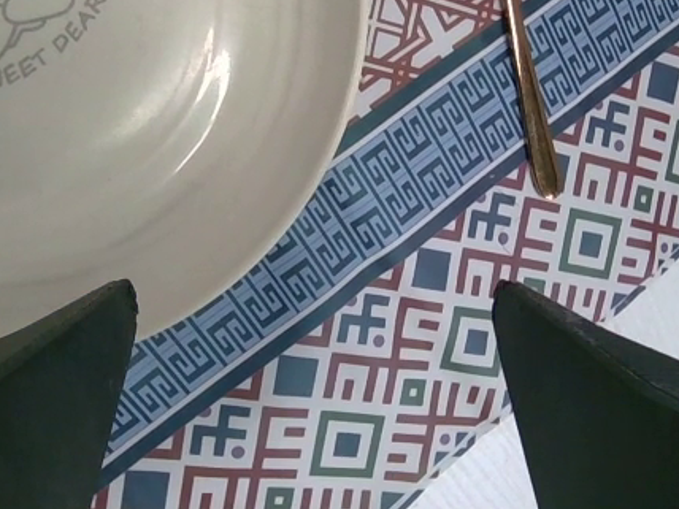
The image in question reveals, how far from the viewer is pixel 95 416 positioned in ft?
0.404

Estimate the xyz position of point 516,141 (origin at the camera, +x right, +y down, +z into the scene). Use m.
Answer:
(0.067, -0.043, 0.236)

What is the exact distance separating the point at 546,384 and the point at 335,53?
11.1 cm

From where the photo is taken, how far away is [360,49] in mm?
176

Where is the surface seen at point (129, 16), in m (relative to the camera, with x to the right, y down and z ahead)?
(-0.061, -0.069, 0.176)

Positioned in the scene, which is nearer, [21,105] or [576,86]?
[21,105]

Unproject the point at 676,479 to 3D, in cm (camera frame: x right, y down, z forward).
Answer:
(4.0, 2.7, 7.6)

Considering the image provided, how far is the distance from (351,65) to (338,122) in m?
0.017

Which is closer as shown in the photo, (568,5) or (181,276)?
(181,276)

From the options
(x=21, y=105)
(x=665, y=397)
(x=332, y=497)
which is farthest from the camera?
(x=332, y=497)

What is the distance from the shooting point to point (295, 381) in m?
0.222

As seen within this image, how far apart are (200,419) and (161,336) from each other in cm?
3.3

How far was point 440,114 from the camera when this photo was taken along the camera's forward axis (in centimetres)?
22.3

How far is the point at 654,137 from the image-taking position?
256 millimetres

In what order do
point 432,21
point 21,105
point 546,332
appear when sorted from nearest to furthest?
point 546,332, point 21,105, point 432,21

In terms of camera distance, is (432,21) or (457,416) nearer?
(432,21)

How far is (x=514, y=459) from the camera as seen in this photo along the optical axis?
0.265 meters

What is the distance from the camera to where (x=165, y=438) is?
0.210m

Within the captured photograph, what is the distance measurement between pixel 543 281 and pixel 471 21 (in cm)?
10.5

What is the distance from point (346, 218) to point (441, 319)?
0.056 meters

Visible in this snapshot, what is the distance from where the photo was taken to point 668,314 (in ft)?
0.915

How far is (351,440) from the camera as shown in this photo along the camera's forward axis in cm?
23.6

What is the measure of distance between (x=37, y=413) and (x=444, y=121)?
169 mm
